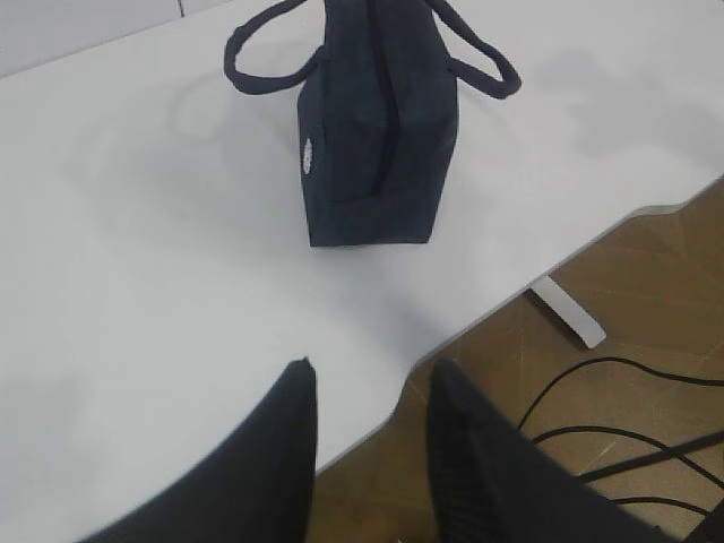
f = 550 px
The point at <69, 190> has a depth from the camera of 62.0 centimetres.
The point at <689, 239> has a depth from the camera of 164.9 centimetres.
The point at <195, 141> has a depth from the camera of 67.3 centimetres.
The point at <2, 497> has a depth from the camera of 44.3 centimetres.
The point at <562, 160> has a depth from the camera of 69.5 centimetres.
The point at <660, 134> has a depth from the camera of 73.1 centimetres.
